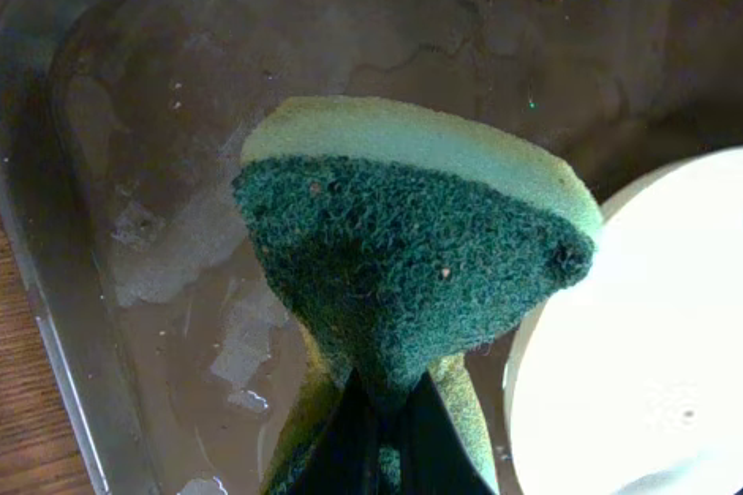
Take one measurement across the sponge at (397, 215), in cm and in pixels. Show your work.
Actual size: about 4.6 cm
Edge pixels: (280, 298), (510, 136)
Size in the image = sqrt((510 - 280)^2 + (298 - 136)^2) = 281 px
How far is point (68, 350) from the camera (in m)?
0.14
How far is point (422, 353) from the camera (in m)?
0.08
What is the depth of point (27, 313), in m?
0.15
